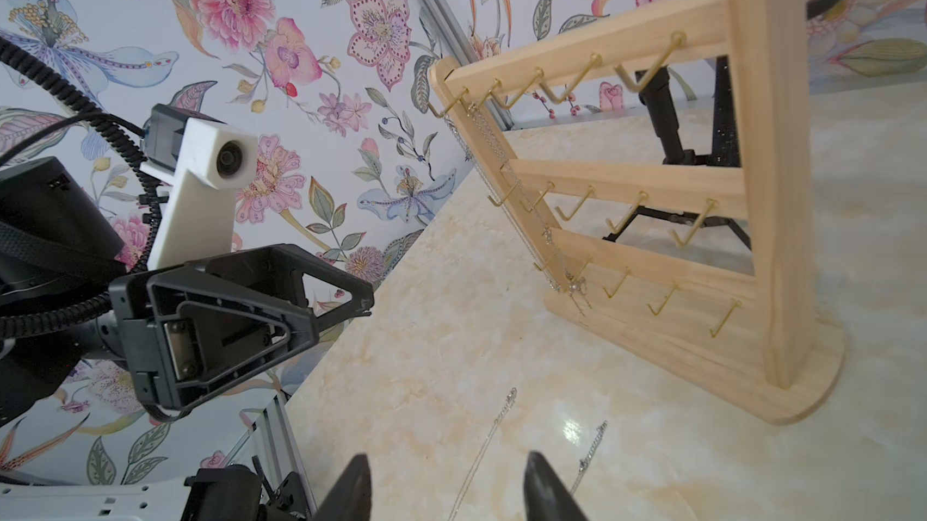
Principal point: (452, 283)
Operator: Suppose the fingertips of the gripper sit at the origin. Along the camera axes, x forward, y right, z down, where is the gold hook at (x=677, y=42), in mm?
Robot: (50, 92, -135)
